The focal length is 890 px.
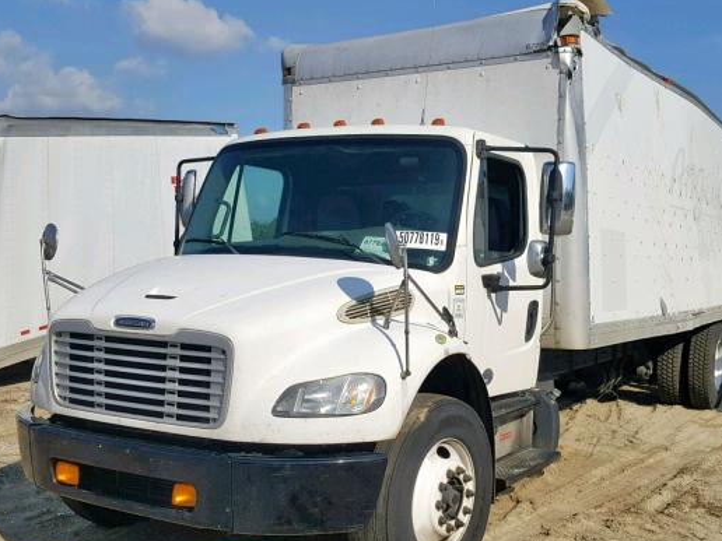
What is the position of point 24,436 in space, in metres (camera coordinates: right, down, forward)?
(-1.68, 0.83, 4.43)

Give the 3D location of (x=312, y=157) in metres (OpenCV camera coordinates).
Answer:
(-0.29, -0.68, 5.33)

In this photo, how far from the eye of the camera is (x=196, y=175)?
5940 mm

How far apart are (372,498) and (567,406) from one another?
625 centimetres

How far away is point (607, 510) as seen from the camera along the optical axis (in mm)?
5961

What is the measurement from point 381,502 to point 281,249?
161 centimetres

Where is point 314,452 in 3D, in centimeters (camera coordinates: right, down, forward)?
(-21, 82, 397)

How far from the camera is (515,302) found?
17.9 ft

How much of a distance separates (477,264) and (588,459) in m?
3.24

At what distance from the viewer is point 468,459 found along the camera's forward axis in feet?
15.0

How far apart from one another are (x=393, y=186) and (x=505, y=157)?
0.80m

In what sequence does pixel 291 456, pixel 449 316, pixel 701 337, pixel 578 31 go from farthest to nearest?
pixel 701 337 > pixel 578 31 > pixel 449 316 > pixel 291 456

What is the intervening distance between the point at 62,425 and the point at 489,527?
2.68 metres

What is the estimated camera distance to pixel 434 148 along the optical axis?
5068 millimetres

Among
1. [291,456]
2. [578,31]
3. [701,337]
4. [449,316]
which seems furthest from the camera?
[701,337]

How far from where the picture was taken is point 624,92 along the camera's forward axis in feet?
23.5

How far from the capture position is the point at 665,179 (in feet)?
26.6

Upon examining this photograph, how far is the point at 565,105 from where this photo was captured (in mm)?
6172

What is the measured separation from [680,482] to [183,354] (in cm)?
444

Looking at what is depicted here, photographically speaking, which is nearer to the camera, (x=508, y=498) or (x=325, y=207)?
(x=325, y=207)

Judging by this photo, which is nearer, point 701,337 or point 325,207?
point 325,207

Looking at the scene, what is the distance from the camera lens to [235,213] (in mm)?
5430

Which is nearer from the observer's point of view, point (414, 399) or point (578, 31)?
point (414, 399)
